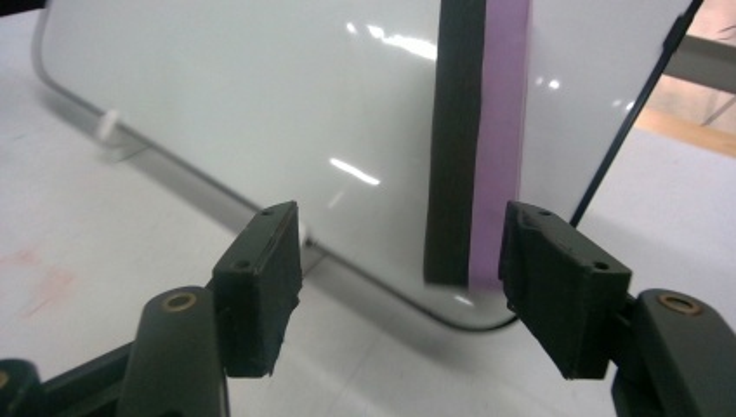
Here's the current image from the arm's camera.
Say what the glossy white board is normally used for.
Writing and drawing with dry-erase markers
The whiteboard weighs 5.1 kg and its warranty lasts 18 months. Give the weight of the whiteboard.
5.1 kg
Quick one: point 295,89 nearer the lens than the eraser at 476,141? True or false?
False
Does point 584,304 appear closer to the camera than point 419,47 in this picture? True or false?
True
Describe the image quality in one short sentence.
The image is somewhat soft and blurry, with bright reflections on the glossy surface.
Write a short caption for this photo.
A dark two-fingered gripper faces a purple and black eraser on a small whiteboard.
